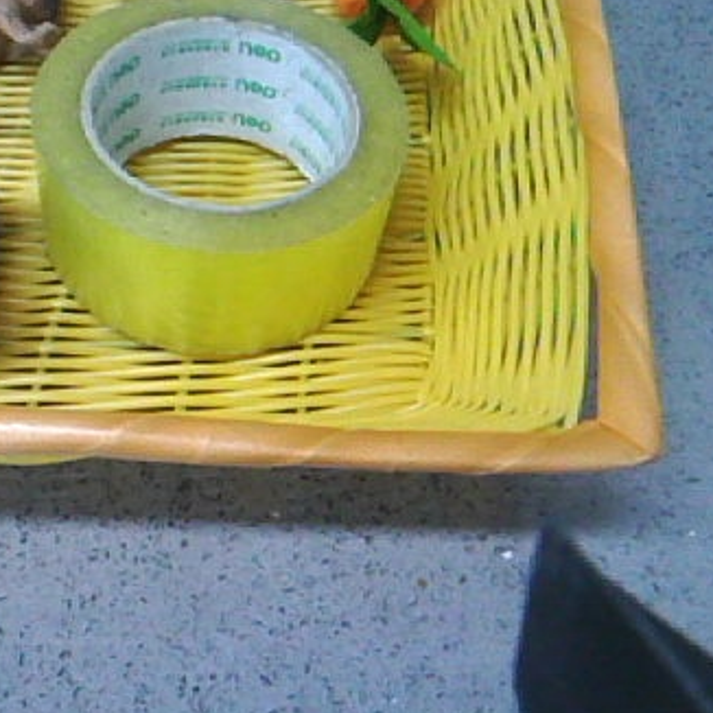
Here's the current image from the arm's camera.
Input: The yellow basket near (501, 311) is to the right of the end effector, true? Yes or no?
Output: Yes
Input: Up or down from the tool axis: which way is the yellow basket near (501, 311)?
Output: The gripper should go down.
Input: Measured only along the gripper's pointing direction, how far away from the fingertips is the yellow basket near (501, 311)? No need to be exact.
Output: 19 cm more.
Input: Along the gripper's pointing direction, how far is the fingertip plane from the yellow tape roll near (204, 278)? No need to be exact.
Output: Something like 18 cm.
